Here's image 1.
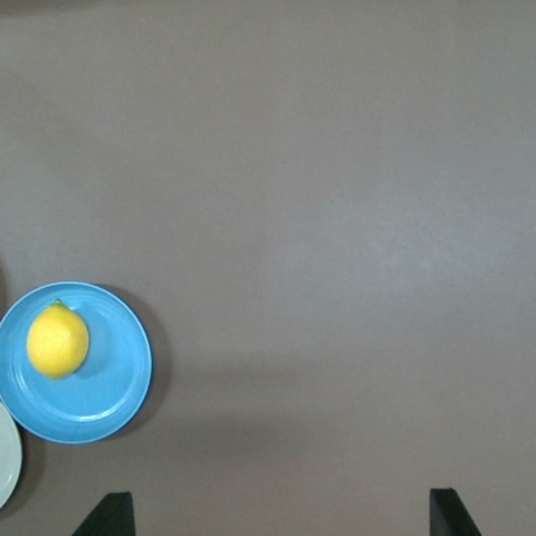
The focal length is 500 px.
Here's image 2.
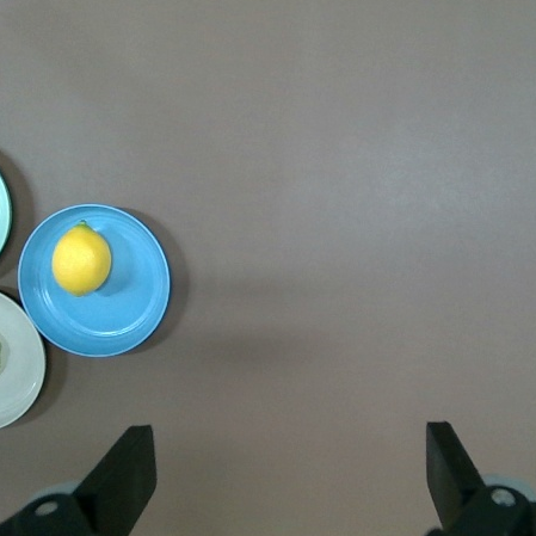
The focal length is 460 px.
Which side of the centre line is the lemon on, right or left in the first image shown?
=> Left.
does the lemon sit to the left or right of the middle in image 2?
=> Left.
